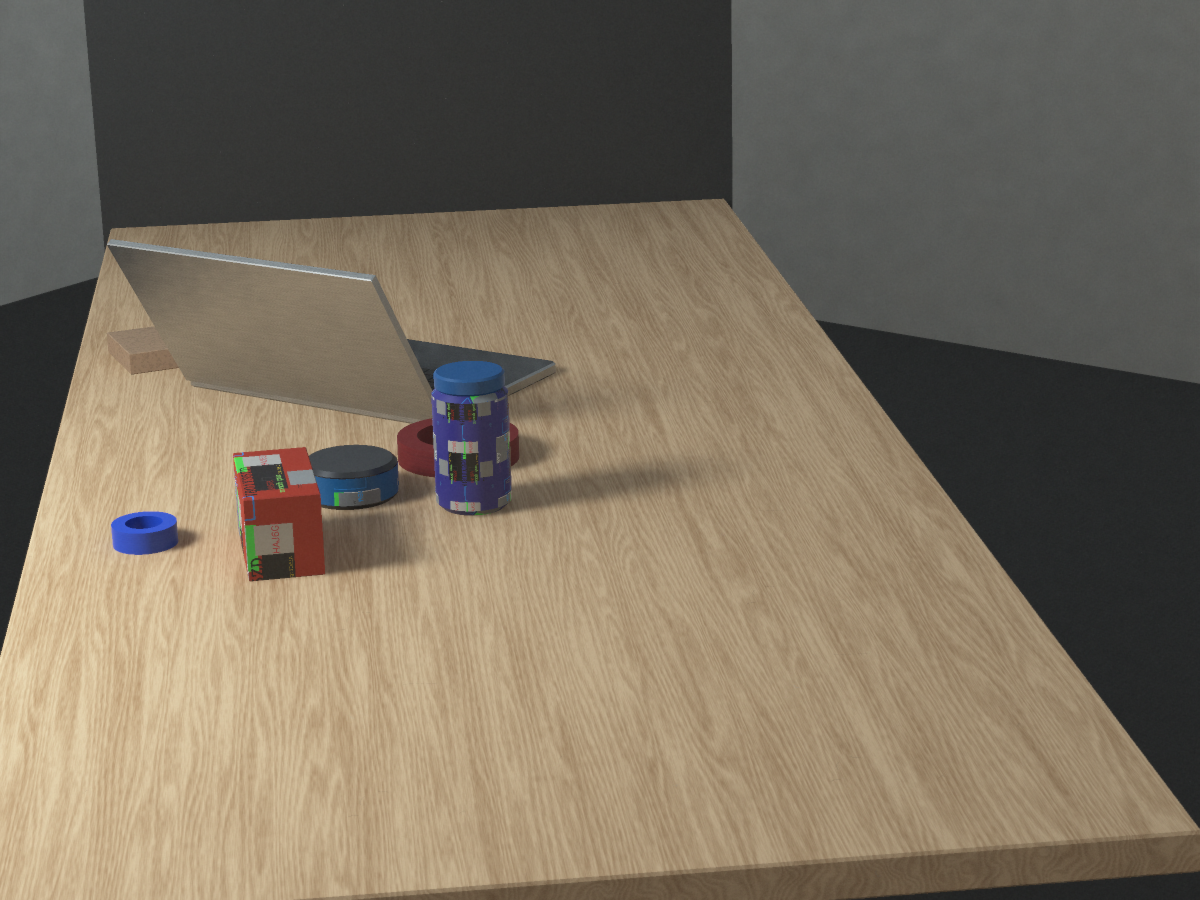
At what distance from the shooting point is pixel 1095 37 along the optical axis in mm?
5457

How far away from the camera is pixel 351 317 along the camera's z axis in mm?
2386

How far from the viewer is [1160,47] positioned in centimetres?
537.6

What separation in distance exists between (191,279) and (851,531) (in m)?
0.71

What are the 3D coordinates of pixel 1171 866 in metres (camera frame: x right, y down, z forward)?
(0.367, 0.267, 1.643)

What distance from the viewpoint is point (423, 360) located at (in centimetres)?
264.4

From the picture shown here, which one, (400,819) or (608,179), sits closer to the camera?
(400,819)

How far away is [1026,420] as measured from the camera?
5313 millimetres

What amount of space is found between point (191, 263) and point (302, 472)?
0.39m

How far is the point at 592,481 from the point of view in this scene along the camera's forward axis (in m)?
2.31

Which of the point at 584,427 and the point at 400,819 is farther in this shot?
the point at 584,427

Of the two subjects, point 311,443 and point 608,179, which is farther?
point 608,179

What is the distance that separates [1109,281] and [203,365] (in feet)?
11.11

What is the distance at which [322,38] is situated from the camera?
10.642ft

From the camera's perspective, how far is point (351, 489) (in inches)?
88.19

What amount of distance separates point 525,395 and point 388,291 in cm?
45.0

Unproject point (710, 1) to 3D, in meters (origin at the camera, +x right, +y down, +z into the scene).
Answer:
(0.142, -0.576, 3.289)
